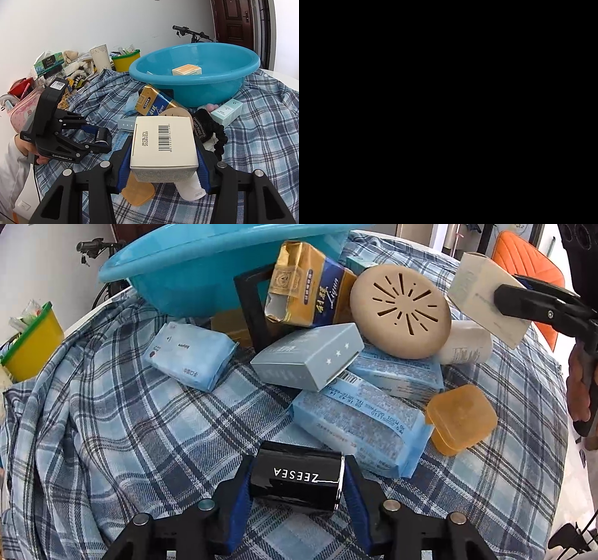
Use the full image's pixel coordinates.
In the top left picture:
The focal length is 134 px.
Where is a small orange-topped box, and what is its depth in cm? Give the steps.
Position in the image: (187, 69)
Opposite edges: (171, 70), (201, 68)
Size in the image = √((201 − 171)² + (70 − 68)²) = 30 px
True size ≈ 8.0 cm
Depth = focal length × true size / size in the image = 134 × 8.0 / 30 = 35.7 cm
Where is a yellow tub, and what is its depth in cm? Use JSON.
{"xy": [125, 60], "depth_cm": 59.0}
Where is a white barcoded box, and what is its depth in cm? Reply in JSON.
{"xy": [164, 146], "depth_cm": 9.9}
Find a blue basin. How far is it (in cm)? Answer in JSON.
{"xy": [195, 76], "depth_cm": 20.0}
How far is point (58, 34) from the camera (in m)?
0.52
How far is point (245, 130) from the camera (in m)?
0.21
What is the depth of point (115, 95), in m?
0.41
